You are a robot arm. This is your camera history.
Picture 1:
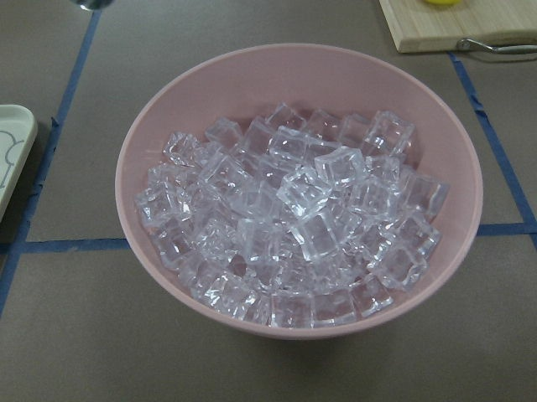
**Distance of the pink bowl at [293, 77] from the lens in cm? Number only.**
29.0

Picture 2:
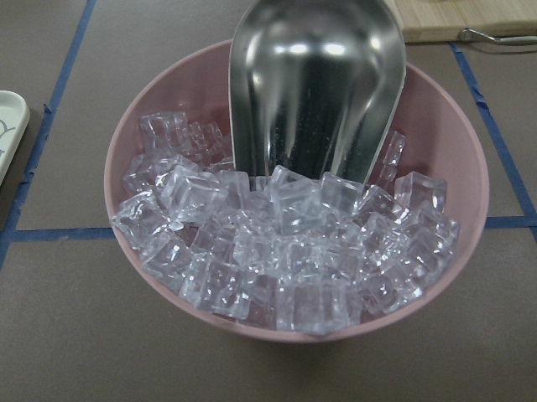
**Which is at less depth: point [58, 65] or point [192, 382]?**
point [192, 382]

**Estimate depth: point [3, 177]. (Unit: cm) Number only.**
31.3

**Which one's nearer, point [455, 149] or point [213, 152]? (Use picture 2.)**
point [455, 149]

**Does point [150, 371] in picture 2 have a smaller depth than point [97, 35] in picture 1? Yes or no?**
yes

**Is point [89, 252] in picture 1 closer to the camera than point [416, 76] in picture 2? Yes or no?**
no

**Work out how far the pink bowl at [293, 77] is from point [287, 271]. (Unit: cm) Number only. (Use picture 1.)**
14.7

